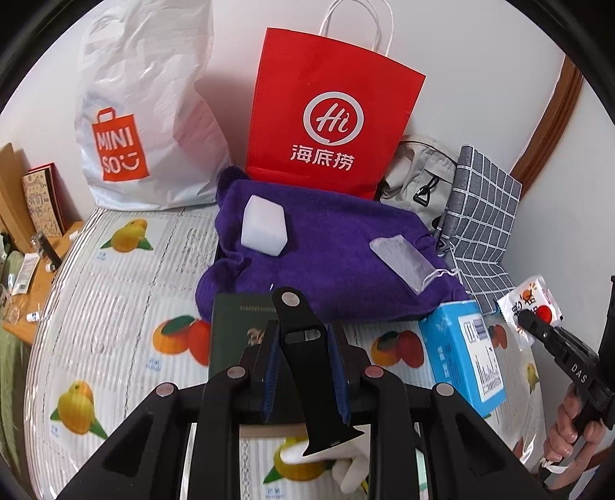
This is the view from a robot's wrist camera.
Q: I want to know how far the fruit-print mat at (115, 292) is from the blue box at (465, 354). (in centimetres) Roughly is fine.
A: 43 centimeters.
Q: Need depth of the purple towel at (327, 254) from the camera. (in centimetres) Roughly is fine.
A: 33 centimeters.
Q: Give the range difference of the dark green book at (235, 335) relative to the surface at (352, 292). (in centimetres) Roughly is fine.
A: -13 centimeters.
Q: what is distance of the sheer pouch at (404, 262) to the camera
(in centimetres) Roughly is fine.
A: 34 centimeters.
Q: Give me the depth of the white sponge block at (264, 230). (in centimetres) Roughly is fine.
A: 28 centimeters.
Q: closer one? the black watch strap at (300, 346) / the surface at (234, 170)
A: The black watch strap at (300, 346).
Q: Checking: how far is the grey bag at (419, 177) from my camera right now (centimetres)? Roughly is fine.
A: 38 centimeters.
